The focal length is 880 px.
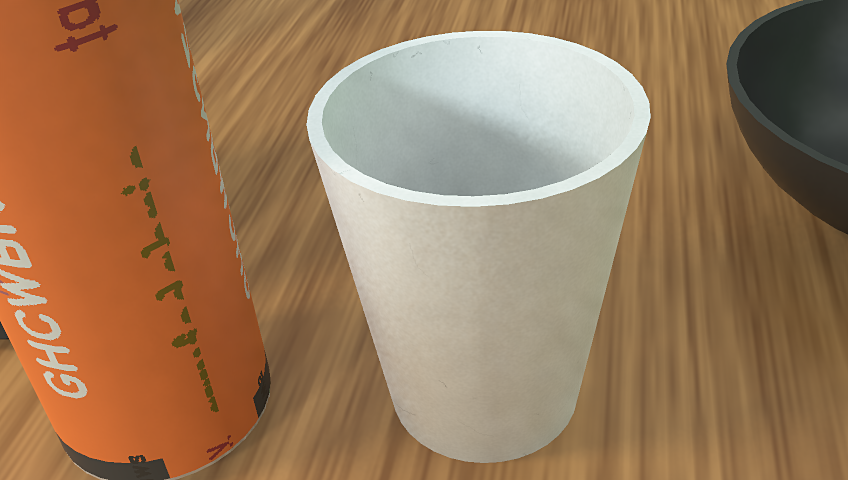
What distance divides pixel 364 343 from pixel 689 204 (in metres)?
0.116

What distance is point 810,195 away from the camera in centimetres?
23.8

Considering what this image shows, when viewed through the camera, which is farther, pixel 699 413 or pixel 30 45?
pixel 699 413

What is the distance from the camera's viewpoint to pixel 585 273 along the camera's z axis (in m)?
0.172

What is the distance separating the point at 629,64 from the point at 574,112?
17.2 centimetres

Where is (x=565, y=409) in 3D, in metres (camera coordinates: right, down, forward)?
(0.033, 0.040, 0.207)

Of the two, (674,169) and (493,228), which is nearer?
(493,228)

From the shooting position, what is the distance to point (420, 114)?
207 mm

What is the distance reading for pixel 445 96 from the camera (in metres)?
0.206

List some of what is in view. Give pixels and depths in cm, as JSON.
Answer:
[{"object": "cup", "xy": [488, 265], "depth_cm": 16.0}]

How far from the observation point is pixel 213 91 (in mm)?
361

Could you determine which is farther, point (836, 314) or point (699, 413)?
point (836, 314)

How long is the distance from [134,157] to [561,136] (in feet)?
0.312

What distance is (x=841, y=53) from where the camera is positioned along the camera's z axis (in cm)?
30.5

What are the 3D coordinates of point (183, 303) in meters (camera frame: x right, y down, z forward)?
(-0.049, 0.013, 0.181)

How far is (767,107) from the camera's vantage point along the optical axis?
29.0cm

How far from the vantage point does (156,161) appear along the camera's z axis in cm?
16.2

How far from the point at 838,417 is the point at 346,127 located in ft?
0.447
